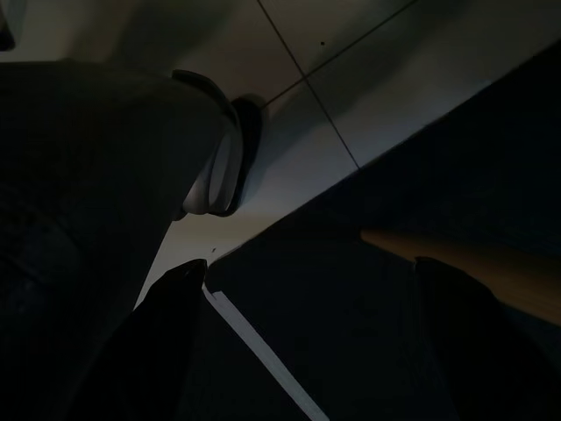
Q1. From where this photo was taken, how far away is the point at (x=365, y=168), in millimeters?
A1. Roughly 609 mm.

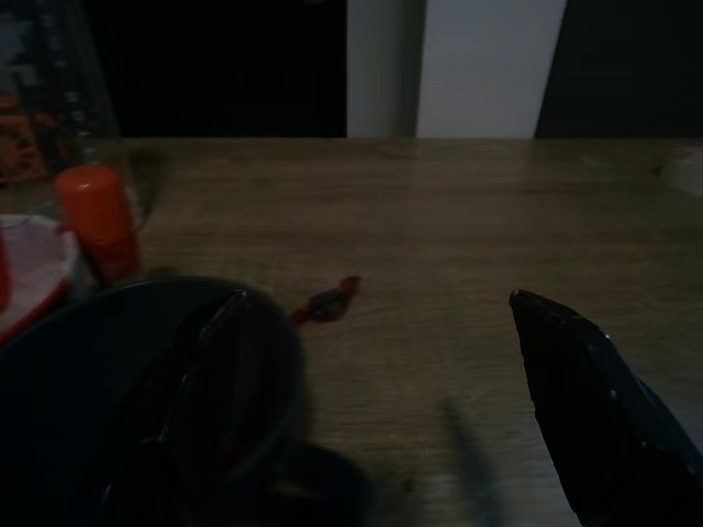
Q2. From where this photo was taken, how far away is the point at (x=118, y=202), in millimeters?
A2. Roughly 242 mm.

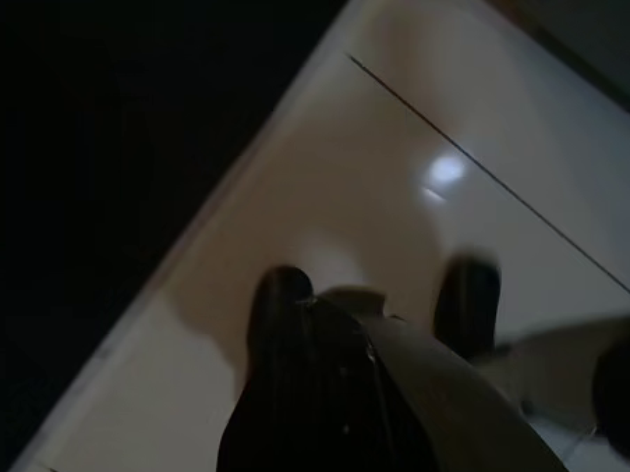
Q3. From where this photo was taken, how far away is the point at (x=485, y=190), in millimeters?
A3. Roughly 708 mm.

